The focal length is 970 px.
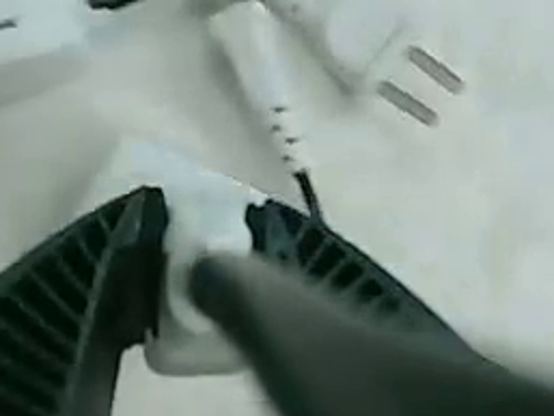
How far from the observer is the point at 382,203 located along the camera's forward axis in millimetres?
228

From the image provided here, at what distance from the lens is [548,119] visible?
0.238m

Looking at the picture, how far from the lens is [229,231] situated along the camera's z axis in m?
0.121

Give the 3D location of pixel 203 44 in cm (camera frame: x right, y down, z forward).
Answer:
(-1.8, -4.0, 23.8)

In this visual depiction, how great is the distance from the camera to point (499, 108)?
23.8 centimetres

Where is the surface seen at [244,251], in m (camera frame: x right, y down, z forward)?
(-0.004, 0.005, 0.119)

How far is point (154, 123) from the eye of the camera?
9.05 inches

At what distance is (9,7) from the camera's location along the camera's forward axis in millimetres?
218

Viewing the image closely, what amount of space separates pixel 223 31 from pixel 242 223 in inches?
4.34

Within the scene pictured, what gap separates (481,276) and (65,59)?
0.108 metres

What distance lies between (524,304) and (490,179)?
3.0 centimetres

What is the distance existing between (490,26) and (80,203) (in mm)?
111

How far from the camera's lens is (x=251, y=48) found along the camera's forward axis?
0.225 m

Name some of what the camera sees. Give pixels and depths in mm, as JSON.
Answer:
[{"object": "loose two-prong plug", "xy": [397, 72], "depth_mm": 238}, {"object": "small white block", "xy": [192, 294], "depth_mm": 117}]

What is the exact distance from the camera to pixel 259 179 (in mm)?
228
